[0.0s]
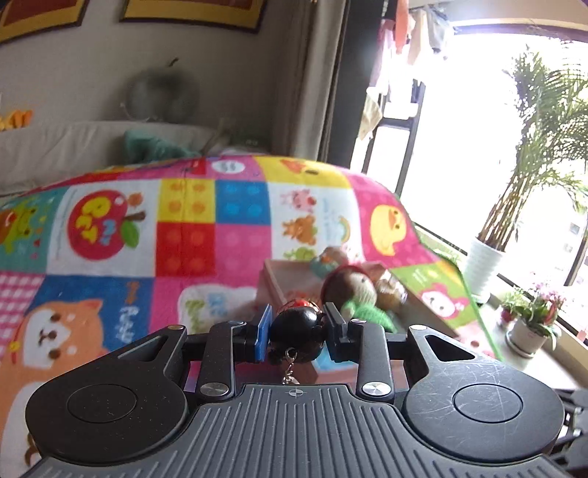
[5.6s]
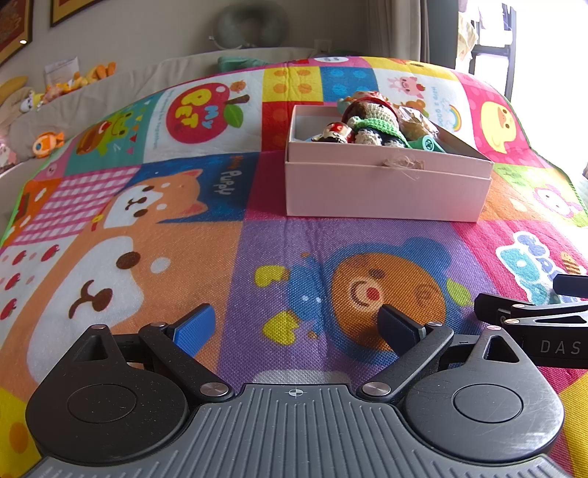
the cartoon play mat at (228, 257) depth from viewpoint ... 20.2 cm
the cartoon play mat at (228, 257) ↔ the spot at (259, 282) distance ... 3.7 cm
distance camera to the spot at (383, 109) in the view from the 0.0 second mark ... 291.0 cm
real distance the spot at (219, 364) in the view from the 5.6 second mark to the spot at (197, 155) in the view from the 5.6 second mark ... 35.6 cm
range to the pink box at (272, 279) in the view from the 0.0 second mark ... 32.2 cm
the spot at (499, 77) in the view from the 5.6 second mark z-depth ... 181.3 cm
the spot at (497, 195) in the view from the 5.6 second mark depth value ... 30.1 cm
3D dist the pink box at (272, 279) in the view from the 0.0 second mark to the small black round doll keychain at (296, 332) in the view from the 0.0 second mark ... 20.1 cm
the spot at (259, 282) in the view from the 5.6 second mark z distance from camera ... 18.2 cm
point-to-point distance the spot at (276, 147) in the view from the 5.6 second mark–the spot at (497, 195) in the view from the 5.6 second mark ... 33.5 cm
